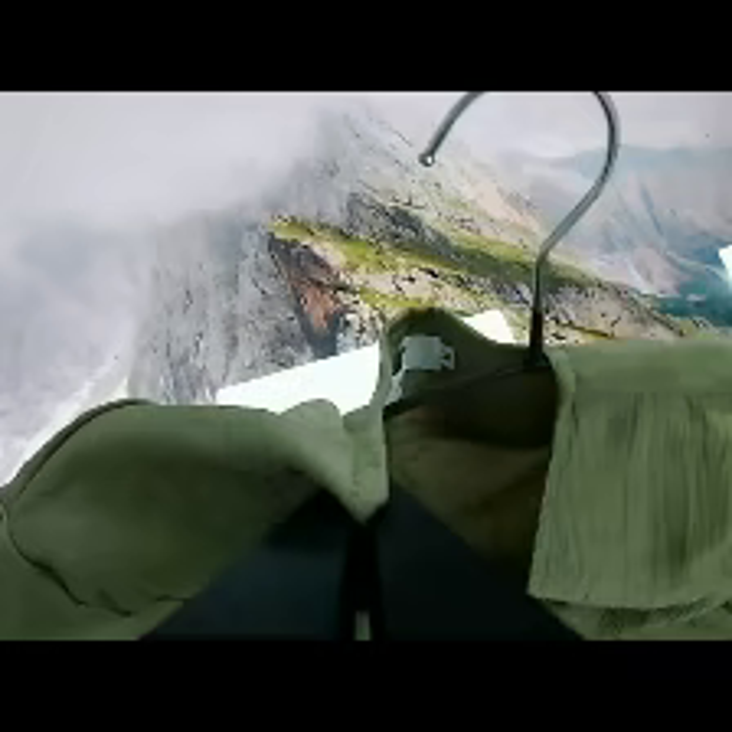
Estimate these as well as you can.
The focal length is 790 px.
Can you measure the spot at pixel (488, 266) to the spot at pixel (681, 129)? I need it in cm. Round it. 27 cm
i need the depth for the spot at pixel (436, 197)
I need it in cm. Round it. 72 cm
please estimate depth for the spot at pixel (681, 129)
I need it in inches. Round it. 31 in
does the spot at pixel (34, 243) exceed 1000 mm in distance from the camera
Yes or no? No
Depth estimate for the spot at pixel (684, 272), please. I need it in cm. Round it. 75 cm
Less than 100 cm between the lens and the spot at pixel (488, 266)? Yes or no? Yes
